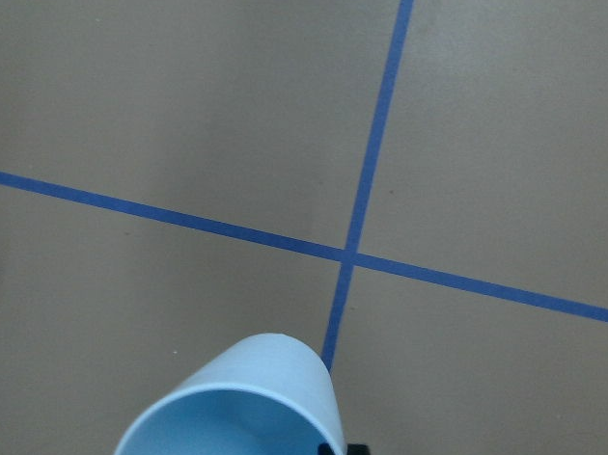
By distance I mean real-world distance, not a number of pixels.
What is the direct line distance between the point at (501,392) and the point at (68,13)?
45.6 cm
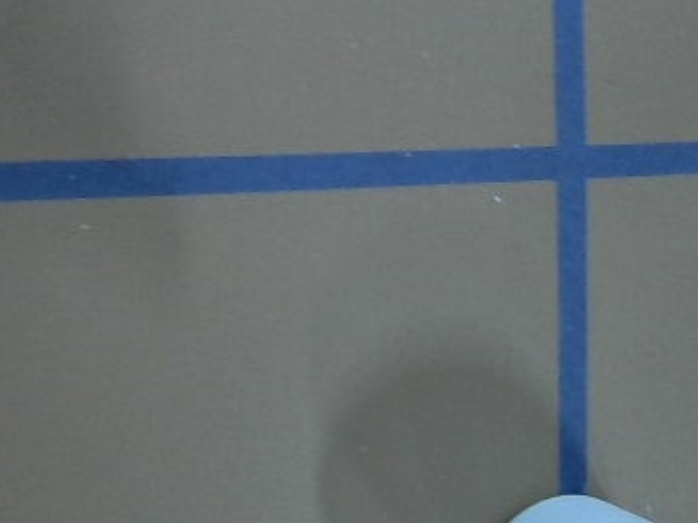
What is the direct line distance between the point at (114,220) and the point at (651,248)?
16.1 cm
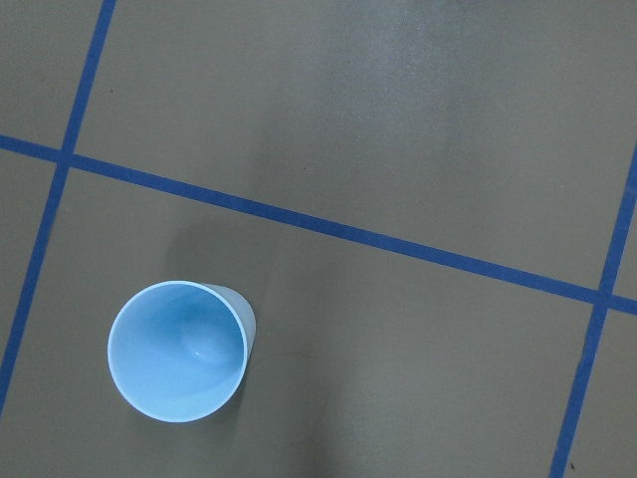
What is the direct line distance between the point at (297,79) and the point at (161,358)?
21.4 cm
